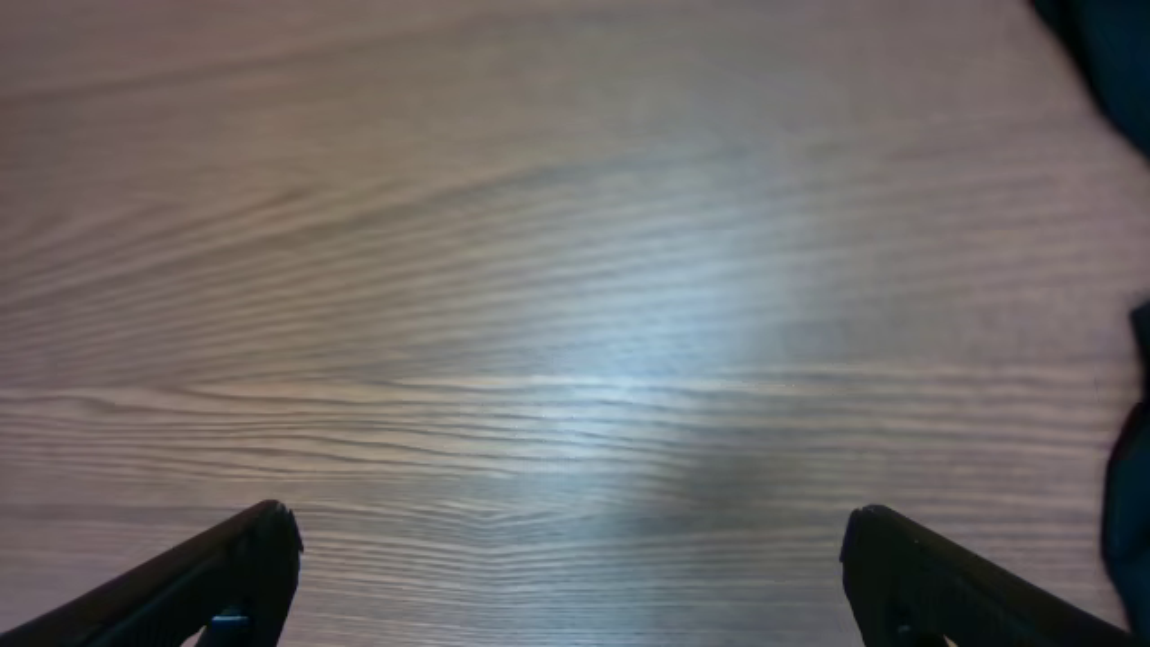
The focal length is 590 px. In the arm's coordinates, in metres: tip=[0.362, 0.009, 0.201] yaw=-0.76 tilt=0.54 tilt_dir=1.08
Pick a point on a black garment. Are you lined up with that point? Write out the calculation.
Black garment: at (1091, 38)
Going straight down, the gripper lands at: (634, 424)
Offset right in the picture: about 0.218 m
Offset up in the picture: about 0.188 m
Picture right, in the arm's axes = (cos(yaw), sin(yaw)) = (cos(-0.76), sin(-0.76)) = (0.725, -0.689)
Picture up, in the arm's axes = (-sin(yaw), cos(yaw)) = (0.689, 0.725)
Move = offset right * picture right + offset up * picture up = 0.218 * (0.725, -0.689) + 0.188 * (0.689, 0.725) = (0.288, -0.014) m
Goal = tip + move = (0.362, 0.009) + (0.288, -0.014) = (0.650, -0.005) m
Distance to move = sqrt(0.288^2 + (-0.014)^2) = 0.288 m
Lined up (within 0.02 m)? 0.288 >= 0.02, so no
